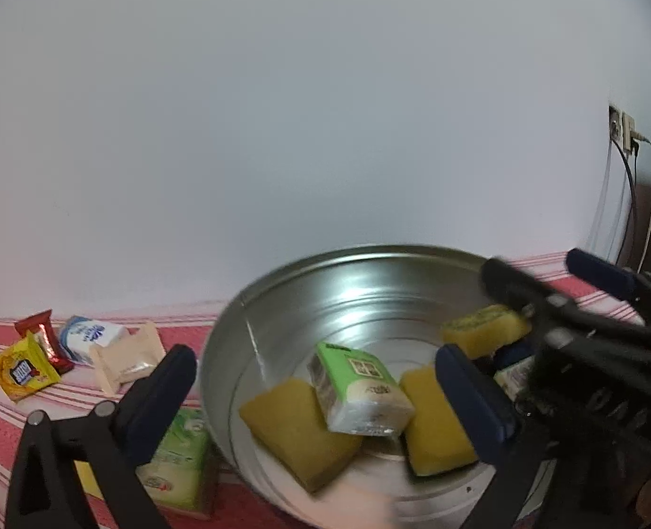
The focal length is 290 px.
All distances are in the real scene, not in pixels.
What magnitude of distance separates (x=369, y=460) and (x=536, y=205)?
433mm

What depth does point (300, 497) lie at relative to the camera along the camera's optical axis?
133 mm

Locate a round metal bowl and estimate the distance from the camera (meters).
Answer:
[275, 313], 0.264 meters

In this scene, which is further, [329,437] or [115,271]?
[115,271]

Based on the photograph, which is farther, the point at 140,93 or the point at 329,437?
the point at 140,93

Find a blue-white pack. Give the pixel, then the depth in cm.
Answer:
(86, 335), 23.1 cm

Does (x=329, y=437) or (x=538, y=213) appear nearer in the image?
(x=329, y=437)

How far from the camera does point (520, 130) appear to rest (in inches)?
11.98

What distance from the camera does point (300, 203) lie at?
0.316 m

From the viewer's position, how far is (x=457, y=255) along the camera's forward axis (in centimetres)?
28.3

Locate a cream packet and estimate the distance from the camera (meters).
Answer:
(127, 361), 0.222 meters

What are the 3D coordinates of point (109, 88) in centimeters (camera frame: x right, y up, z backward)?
(-24.5, 20.1, -21.3)

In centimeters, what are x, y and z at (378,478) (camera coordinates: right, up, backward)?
(3.5, -13.7, -14.5)

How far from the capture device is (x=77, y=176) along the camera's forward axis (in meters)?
0.248

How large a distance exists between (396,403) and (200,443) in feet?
0.431

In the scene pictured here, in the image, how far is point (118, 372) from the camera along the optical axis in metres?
0.212

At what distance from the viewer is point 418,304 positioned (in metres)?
0.280

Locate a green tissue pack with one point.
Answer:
(179, 460)

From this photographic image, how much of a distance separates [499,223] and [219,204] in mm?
383

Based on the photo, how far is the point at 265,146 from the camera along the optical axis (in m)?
0.278

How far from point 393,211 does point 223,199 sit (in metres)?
0.200
